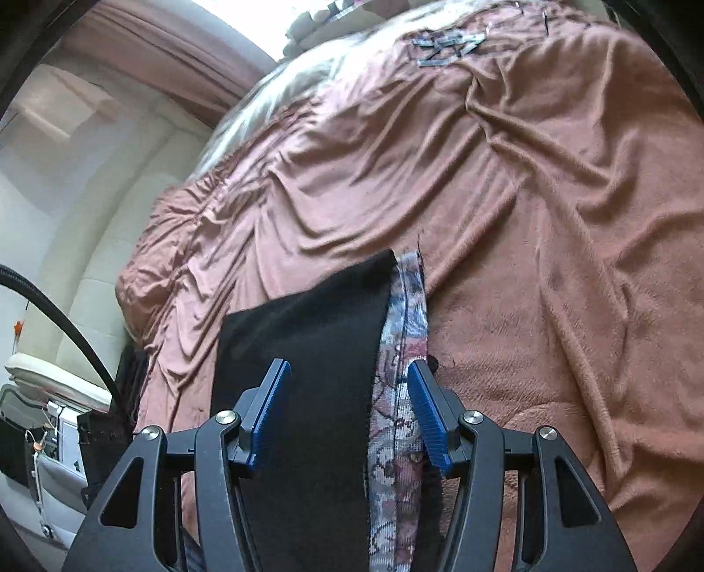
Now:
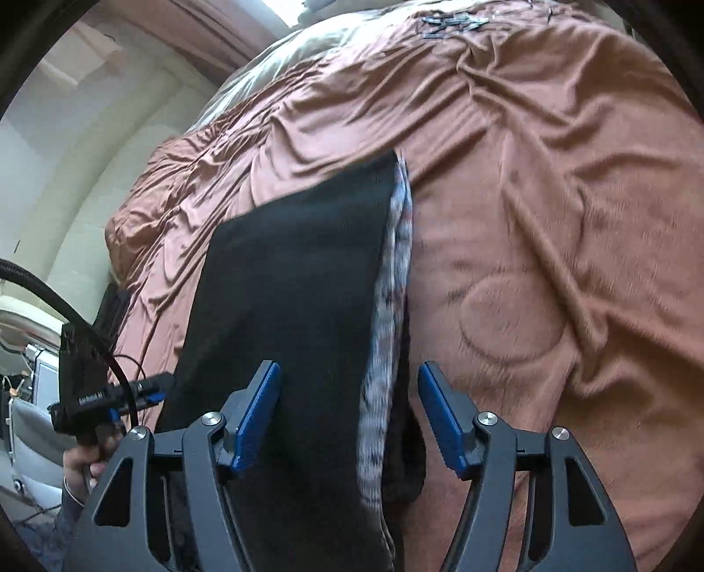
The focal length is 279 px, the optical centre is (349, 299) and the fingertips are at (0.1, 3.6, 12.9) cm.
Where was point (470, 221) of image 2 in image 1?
[506, 340]
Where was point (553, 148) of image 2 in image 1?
[592, 222]
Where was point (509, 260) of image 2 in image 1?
[548, 387]
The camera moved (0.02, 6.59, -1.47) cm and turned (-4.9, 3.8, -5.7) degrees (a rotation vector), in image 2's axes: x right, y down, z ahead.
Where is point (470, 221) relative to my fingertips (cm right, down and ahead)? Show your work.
Match in image 1: (506, 340)
Lens distortion: too large to triangulate
Estimated depth: about 15.6 cm
Right of the camera: about 7.5 cm
Down from the camera: about -4.8 cm
Offset = (right, down, depth) - fingertips = (7.5, -4.8, 15.6) - (0.1, 3.6, 12.9) = (7.4, -8.4, 2.7) cm
Between the fingers? no
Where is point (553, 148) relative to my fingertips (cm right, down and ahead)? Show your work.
Match in image 1: (592, 222)
Lens distortion: too large to triangulate
Estimated depth: about 13.5 cm
Right of the camera: about 14.6 cm
Down from the camera: about -10.8 cm
Offset = (right, down, depth) - fingertips = (14.6, -10.8, 13.5) - (0.1, 3.6, 12.9) = (14.5, -14.4, 0.6) cm
Between the fingers? no
